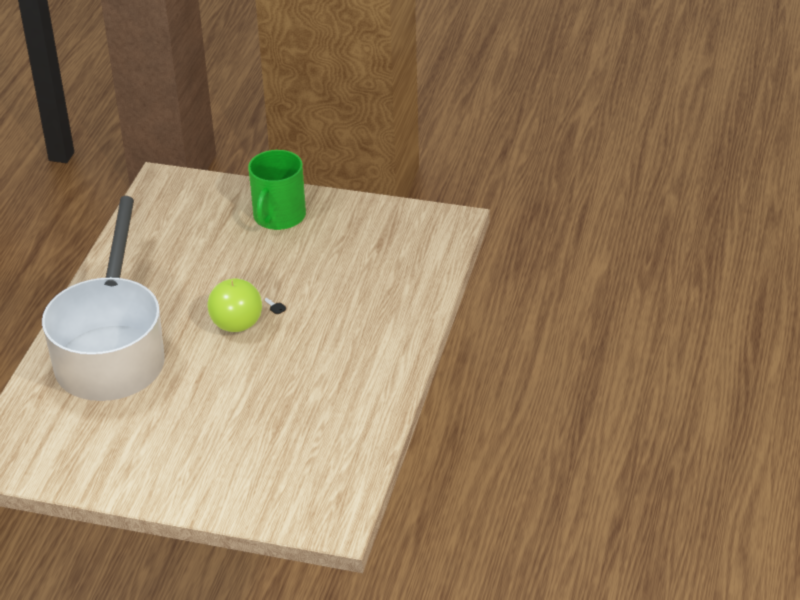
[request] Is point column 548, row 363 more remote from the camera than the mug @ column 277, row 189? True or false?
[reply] True.
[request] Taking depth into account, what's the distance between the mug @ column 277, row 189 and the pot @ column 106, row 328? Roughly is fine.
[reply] Around 0.4 metres.
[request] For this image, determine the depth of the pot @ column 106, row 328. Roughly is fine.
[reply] Around 2.7 metres.
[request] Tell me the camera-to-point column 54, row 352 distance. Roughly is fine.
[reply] Around 2.6 metres.
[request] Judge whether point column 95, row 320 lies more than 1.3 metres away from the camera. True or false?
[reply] True.
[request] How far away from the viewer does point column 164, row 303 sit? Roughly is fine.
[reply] Around 2.8 metres.
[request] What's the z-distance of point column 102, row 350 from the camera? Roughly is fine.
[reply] Around 2.7 metres.
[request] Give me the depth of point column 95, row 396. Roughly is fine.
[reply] Around 2.6 metres.
